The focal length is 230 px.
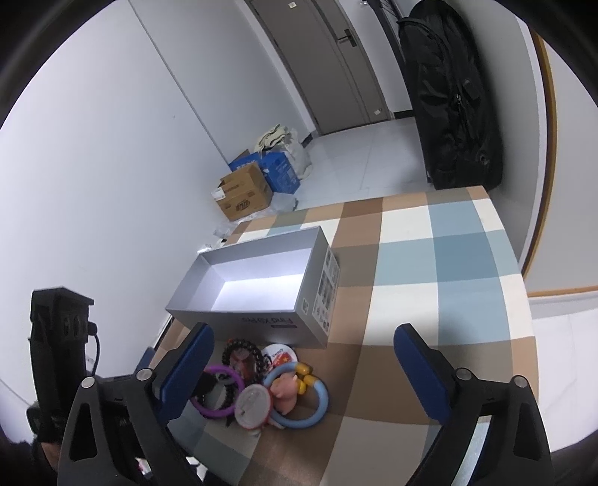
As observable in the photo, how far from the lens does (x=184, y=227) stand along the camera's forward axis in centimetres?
105.8

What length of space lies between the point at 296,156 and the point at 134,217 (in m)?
1.12

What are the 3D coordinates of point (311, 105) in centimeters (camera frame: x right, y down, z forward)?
(7.1, -165.9, 209.0)

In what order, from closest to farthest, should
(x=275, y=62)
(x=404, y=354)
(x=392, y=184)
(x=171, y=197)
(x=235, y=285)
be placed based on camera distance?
(x=404, y=354) < (x=235, y=285) < (x=171, y=197) < (x=392, y=184) < (x=275, y=62)

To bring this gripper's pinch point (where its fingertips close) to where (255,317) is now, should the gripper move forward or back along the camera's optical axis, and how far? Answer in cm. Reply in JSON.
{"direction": "forward", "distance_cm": 4.5}

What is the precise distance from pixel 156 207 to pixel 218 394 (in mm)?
1031

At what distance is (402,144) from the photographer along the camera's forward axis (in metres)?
1.41

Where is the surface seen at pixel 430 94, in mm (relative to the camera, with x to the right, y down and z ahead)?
(218, -289, 281)

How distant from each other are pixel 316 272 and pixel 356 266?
0.228 ft

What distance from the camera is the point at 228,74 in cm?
124.8

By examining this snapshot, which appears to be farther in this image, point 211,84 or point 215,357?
point 211,84

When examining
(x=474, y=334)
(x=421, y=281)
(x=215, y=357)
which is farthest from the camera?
(x=215, y=357)

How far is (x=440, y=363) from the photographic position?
70 millimetres

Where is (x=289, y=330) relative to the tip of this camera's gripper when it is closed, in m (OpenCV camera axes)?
(-0.013, 0.020, 0.048)

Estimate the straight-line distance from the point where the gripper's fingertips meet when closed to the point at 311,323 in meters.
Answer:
0.04

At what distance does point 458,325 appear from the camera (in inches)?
5.85

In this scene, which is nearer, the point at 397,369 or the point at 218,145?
the point at 397,369

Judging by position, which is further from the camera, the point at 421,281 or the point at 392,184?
the point at 392,184

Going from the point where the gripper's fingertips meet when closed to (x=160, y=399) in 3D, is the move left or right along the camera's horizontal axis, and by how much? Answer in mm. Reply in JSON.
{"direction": "left", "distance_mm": 48}

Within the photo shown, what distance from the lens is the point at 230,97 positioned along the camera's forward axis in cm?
129.9

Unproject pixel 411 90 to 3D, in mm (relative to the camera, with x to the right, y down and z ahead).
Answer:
(236, -377, 371)

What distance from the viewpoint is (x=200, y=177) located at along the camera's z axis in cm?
114.0

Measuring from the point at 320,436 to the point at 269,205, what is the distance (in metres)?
1.16

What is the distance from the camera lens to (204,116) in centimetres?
112.4

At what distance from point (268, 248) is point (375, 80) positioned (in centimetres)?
234.0

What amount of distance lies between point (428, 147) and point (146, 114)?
4.082 feet

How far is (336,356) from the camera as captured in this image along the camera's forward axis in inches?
7.16
